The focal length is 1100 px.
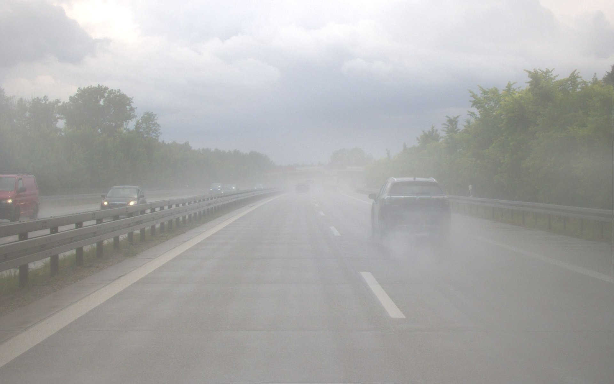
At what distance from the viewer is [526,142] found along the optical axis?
52331 millimetres

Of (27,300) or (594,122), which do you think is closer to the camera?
(27,300)

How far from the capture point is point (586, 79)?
45.3 m

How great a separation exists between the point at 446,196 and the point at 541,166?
22048 mm

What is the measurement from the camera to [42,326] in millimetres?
10903

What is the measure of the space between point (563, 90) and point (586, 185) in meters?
4.27

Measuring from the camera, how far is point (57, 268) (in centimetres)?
1923

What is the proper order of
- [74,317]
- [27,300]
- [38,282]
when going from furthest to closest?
[38,282]
[27,300]
[74,317]

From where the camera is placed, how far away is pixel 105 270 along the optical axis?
18.6 m

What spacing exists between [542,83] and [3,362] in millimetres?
39541

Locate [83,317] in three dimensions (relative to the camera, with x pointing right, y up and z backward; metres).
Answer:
(-2.43, -1.41, -12.04)

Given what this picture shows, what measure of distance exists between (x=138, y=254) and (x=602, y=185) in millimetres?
22819

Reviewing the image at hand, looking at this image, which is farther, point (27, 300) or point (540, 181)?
point (540, 181)

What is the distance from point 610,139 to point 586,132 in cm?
250

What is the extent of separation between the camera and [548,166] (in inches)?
1791

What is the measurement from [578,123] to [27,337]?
124ft

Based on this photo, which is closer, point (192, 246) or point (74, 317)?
point (74, 317)

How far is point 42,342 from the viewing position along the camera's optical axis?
10.2 meters

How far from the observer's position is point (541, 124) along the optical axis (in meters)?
52.7

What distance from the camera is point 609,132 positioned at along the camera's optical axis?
128ft

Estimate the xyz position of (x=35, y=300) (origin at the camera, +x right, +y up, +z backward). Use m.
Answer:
(-3.39, -1.40, -13.79)

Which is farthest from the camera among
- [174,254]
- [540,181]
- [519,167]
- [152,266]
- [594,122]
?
[519,167]

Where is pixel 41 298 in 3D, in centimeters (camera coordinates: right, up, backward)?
(-332, -137, -1377)
